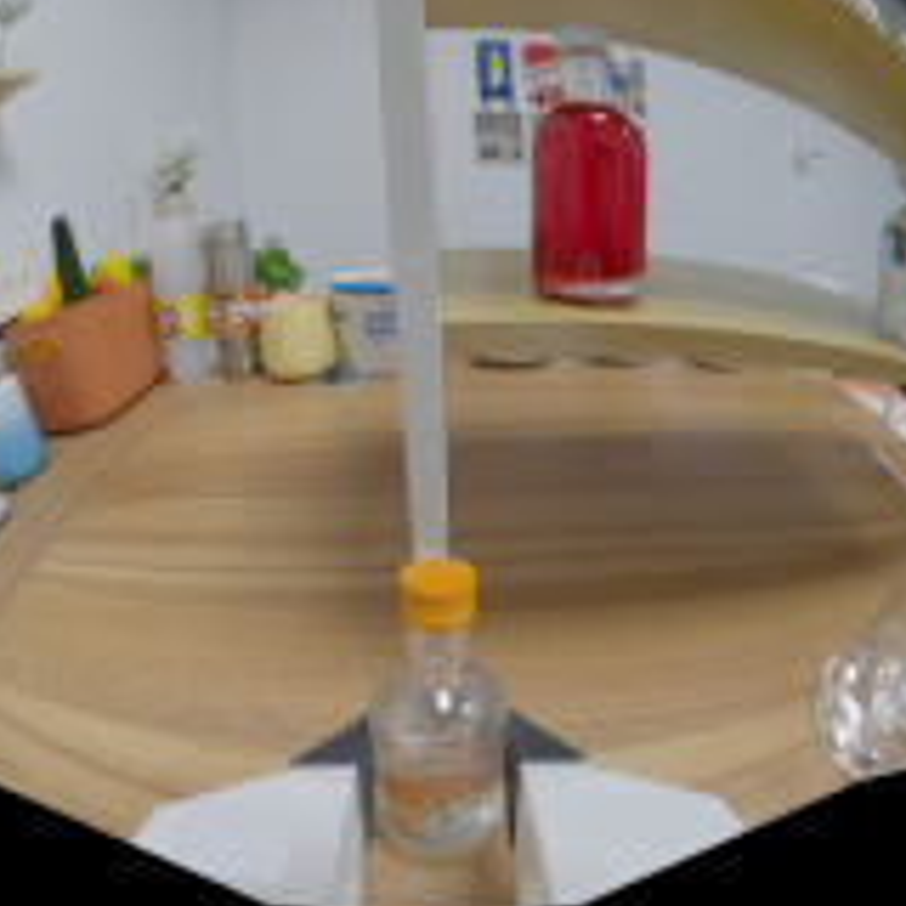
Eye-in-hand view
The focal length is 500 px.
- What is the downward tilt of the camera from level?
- 29 degrees
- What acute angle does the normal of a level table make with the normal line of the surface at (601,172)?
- 87 degrees
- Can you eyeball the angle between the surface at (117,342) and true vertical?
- 7 degrees
